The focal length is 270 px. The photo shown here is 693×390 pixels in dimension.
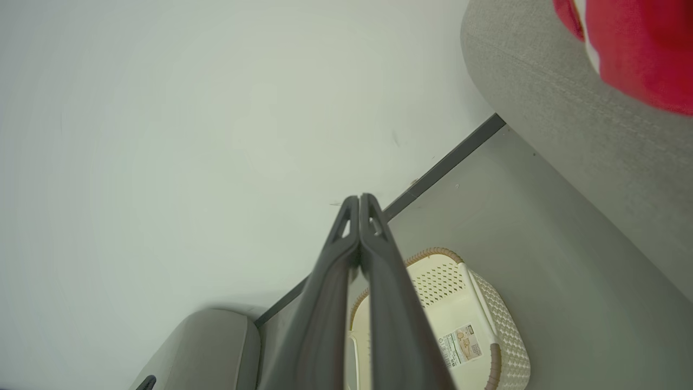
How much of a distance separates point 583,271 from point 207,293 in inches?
45.70

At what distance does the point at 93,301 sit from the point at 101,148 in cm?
88.2

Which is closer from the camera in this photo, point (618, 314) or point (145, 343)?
point (618, 314)

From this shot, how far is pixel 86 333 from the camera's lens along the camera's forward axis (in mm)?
1270

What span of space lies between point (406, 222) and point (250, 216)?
1.440 ft

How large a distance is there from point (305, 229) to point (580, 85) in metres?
0.720

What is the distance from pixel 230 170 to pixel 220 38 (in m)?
0.296

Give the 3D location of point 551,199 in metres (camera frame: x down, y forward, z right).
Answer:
(0.009, 0.464, 0.361)

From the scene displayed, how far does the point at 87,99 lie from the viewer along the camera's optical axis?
49.2 centimetres

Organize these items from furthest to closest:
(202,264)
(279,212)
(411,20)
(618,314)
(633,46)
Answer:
1. (202,264)
2. (279,212)
3. (411,20)
4. (618,314)
5. (633,46)

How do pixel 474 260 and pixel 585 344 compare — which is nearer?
pixel 585 344

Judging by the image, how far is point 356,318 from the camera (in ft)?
1.745

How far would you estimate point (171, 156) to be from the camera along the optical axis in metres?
0.607

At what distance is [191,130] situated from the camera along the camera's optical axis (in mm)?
565

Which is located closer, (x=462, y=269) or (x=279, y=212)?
(x=462, y=269)

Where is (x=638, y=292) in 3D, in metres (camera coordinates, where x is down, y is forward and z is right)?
(0.128, 0.328, 0.380)

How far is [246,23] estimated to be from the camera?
434 millimetres

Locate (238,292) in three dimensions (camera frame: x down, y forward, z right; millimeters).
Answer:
(387, 1055, -429)

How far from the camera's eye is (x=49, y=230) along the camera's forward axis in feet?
2.405

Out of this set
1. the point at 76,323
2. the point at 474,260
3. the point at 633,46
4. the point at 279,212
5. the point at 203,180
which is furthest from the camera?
the point at 76,323

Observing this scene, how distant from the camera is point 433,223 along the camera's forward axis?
658 mm

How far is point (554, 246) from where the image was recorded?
1.415 ft

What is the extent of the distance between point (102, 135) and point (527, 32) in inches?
29.46
